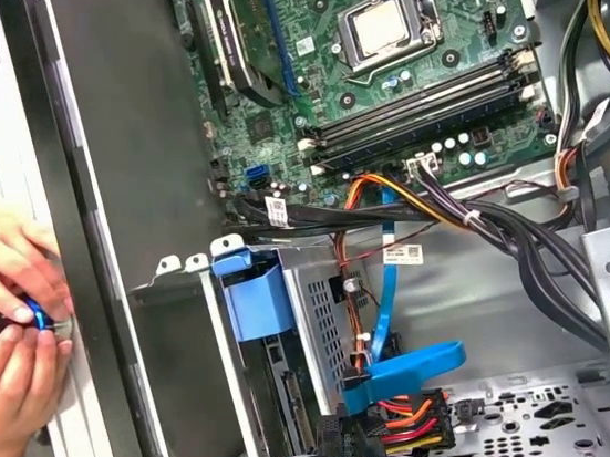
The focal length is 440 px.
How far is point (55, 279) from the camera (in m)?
0.43
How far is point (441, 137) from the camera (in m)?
0.29
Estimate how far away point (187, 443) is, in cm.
24.6
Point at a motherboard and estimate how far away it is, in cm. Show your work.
Pixel: (324, 89)
Opposite edges: (199, 101), (547, 101)
Apparent span = 547 - 199 = 348 px
Physical span ≈ 26.0 cm
Distance from the camera = focal length * physical span / apparent span = 440 * 26.0 / 348 = 32.9 cm
